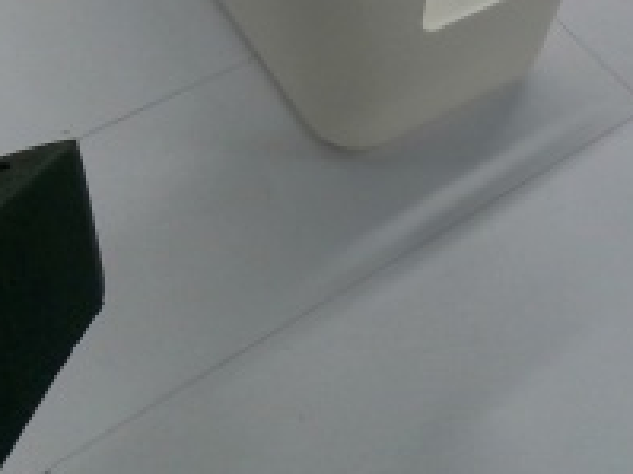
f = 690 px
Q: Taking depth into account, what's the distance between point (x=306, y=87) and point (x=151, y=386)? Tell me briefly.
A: That's roughly 10 centimeters.
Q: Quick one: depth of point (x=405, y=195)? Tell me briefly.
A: 22 centimeters.
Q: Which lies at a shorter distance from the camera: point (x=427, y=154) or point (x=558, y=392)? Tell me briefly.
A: Point (x=558, y=392) is nearer the lens.
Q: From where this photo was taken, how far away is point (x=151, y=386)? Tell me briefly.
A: About 19 centimeters.
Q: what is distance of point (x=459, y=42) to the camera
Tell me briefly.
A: Approximately 19 centimeters.
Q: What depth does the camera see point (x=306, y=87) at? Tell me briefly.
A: Looks like 21 centimeters.
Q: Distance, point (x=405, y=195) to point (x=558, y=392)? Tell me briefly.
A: About 7 centimeters.
